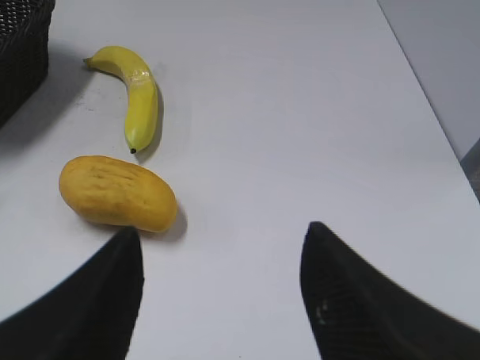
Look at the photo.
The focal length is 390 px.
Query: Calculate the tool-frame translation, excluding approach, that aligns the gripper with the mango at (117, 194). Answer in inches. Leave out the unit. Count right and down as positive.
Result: (-3.4, 3.1)
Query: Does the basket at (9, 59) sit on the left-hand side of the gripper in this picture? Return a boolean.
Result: true
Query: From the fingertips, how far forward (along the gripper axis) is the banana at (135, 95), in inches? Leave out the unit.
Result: 12.9
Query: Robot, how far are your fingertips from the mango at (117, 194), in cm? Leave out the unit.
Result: 23.0
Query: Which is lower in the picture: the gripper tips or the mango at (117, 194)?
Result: the gripper tips
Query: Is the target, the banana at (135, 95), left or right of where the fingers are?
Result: left
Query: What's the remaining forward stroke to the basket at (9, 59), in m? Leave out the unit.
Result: 0.305
